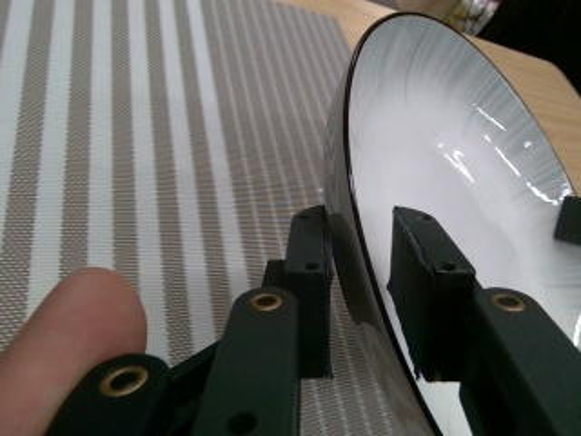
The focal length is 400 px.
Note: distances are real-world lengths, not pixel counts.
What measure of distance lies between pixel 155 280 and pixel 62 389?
15.5cm

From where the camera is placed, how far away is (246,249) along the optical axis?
0.24 meters

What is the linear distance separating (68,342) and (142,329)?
0.01 metres

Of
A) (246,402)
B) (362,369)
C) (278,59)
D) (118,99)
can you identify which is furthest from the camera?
(278,59)

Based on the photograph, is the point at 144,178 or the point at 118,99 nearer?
the point at 144,178

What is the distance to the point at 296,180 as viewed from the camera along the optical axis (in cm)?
27.9

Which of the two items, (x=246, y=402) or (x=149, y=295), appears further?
(x=149, y=295)

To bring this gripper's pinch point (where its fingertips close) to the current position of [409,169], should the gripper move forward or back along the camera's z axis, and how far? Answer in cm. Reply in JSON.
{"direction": "forward", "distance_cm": 8.7}

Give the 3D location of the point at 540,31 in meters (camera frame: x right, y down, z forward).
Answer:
(0.841, -0.629, 1.246)

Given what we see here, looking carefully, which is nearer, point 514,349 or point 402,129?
point 514,349

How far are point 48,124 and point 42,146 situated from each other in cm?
1.6

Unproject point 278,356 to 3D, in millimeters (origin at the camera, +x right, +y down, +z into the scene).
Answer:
(-2, 21, 59)

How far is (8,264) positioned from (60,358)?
0.521ft

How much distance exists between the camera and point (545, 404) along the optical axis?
4.8 centimetres

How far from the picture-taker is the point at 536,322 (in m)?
0.06

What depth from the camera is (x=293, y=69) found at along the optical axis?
0.34 m

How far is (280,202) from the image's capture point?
0.863 ft

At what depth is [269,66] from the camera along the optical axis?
334 millimetres

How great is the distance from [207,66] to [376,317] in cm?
27.1

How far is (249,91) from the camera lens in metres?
0.31

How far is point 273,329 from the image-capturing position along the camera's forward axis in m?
0.07

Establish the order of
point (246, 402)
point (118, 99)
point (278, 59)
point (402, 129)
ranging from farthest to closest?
point (278, 59) > point (118, 99) > point (402, 129) > point (246, 402)

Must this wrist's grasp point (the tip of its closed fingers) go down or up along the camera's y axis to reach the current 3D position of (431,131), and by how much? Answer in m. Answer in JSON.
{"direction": "up", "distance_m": 0.055}

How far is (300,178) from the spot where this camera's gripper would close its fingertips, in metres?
0.17

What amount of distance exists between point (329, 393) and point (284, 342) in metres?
0.17

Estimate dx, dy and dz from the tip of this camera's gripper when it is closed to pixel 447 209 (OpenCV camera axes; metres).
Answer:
(0.064, -0.012, 0.092)

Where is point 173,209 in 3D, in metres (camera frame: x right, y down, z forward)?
(-0.066, -0.005, 0.232)
